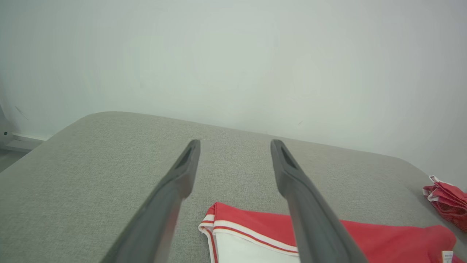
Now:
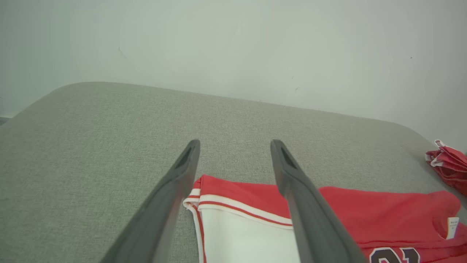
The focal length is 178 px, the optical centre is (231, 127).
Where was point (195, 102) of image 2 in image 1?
[207, 133]
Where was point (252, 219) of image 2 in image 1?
[260, 244]
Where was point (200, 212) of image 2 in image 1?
[214, 236]
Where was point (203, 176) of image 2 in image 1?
[216, 203]
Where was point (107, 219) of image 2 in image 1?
hidden
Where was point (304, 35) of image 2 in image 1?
[305, 76]
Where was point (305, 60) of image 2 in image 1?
[306, 97]
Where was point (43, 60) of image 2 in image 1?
[71, 89]
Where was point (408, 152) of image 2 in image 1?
[406, 186]
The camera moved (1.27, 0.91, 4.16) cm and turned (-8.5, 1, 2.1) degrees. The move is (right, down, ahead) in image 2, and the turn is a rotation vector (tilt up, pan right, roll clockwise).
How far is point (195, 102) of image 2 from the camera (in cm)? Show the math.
Same point in image 1: (207, 133)
Lens distortion: small
Without the rotation = (207, 133) rotated by (8.5, -1, -2.1) degrees = (203, 107)
Shift in x = 203 − 195 = 8 px, too small to triangulate
Depth by eye ≈ 39.5 cm
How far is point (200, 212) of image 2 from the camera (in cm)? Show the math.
Same point in image 1: (214, 236)
Lens distortion: small
Without the rotation = (214, 236) rotated by (8.5, -1, -2.1) degrees = (215, 203)
Shift in x = 215 − 200 = 15 px
Pixels from centre = 215 − 231 = -16 px
Depth = (focal length × move right − pixels from centre × move ahead) ÷ shift = (178 × 1.27 − (-16) × 4.16) ÷ 15 = (226.06 − (-66.56)) ÷ 15 = 292.62 ÷ 15 = 19.5 cm
